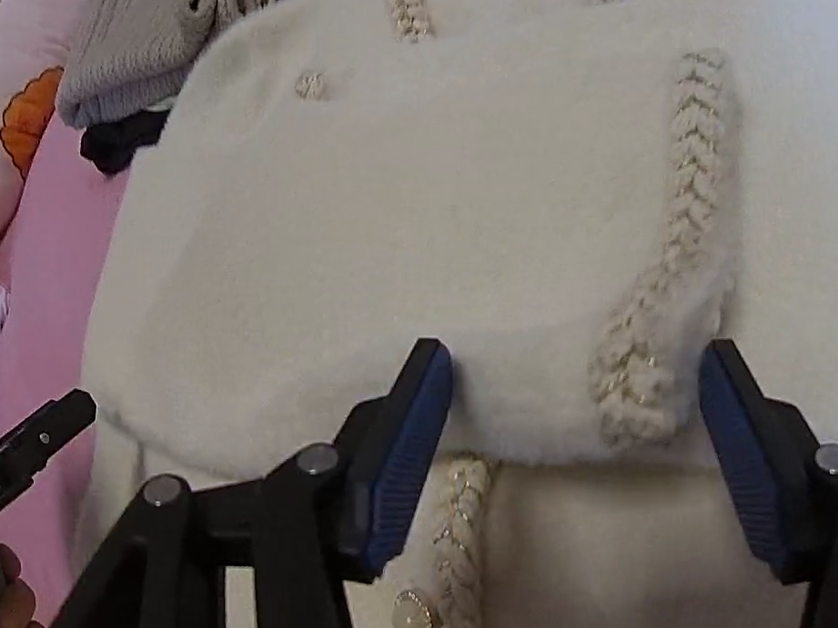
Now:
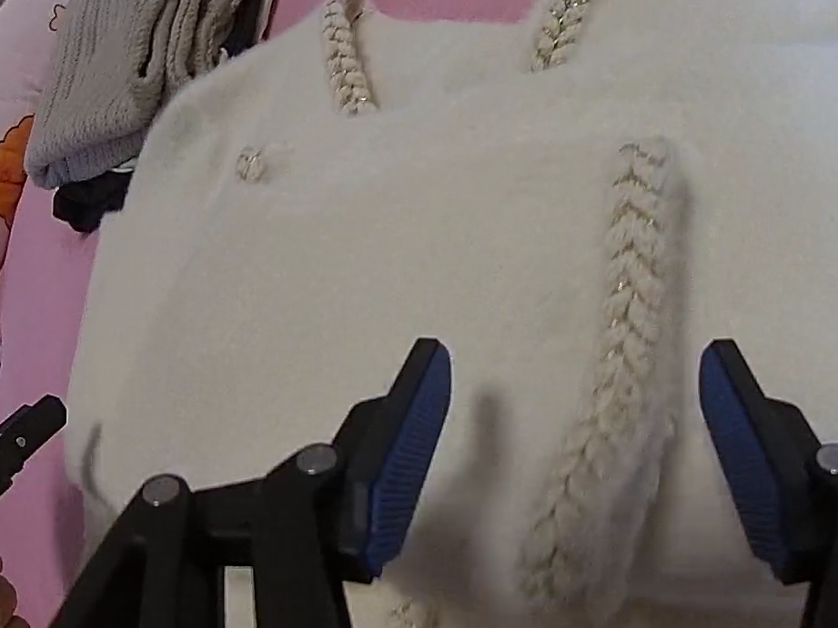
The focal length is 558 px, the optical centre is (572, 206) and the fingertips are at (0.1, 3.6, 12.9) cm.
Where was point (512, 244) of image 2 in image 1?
[581, 136]
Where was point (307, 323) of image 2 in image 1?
[368, 221]
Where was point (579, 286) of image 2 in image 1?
[646, 166]
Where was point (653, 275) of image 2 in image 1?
[715, 154]
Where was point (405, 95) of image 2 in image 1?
[464, 28]
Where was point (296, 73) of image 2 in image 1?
[353, 9]
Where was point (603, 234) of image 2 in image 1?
[668, 123]
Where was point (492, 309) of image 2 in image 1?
[560, 190]
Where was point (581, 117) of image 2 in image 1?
[641, 39]
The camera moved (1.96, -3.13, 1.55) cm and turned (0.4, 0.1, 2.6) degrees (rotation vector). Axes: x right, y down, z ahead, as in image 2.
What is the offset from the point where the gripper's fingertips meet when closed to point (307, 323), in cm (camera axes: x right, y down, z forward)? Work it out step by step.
Same point in image 1: (368, 221)
Lens distortion: too large to triangulate
Depth by eye ≈ 18.7 cm
Right of the camera ≈ -9.8 cm
Down from the camera ≈ 4.3 cm
Offset = (right, down, depth) − fingertips = (-9.8, 4.3, 18.7) − (0.1, 3.6, 12.9) = (-9.9, 0.7, 5.8) cm
Between the fingers? no
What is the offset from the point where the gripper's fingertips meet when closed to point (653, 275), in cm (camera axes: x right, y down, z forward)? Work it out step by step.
Same point in image 1: (715, 154)
Lens distortion: small
Without the rotation = (715, 154) rotated by (-0.4, -0.1, -2.6) degrees = (711, 152)
Parallax in y = 152 − 275 = -123 px
Pixels from centre = 152 − 206 = -54 px
Depth = (focal length × move down − pixels from centre × move ahead) ÷ parallax = (558 × (-3.13) − (-54) × 1.55) ÷ (-123) = (-1746.54 − (-83.7)) ÷ (-123) = -1662.84 ÷ (-123) = 13.5 cm
Right of the camera = (x − centre x) × depth ÷ focal length = (653 − 572) × 13.5 ÷ 558 = 2.0 cm
Down from the camera = (y − centre y) × depth ÷ focal length = (275 − 206) × 13.5 ÷ 558 = 1.7 cm
Offset = (right, down, depth) − fingertips = (2.0, 1.7, 13.5) − (0.1, 3.6, 12.9) = (1.9, -1.9, 0.6) cm
Between the fingers? maybe
